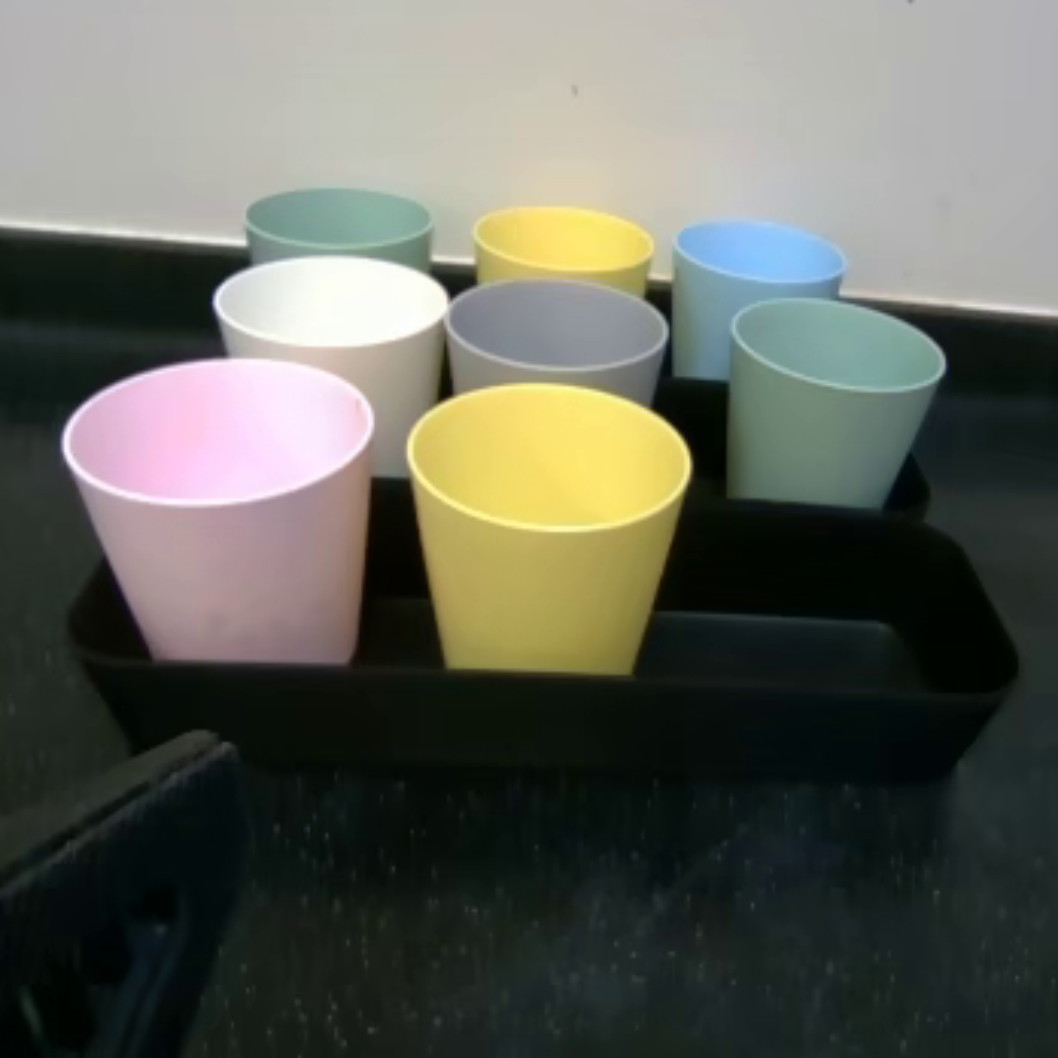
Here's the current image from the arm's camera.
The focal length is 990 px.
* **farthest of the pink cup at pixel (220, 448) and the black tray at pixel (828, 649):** black tray
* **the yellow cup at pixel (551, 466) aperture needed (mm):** 62
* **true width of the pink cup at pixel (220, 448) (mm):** 67
